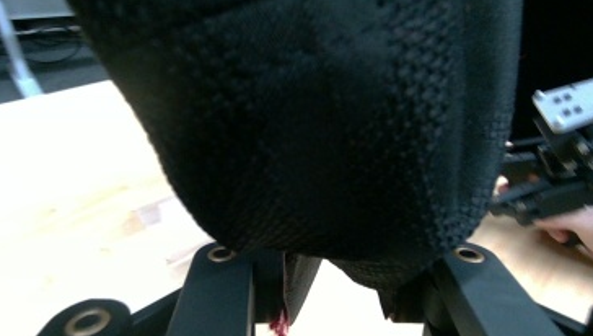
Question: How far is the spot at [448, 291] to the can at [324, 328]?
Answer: I'd need a view that shows the can, and this one doesn't.

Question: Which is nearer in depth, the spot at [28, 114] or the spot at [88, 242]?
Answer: The spot at [88, 242].

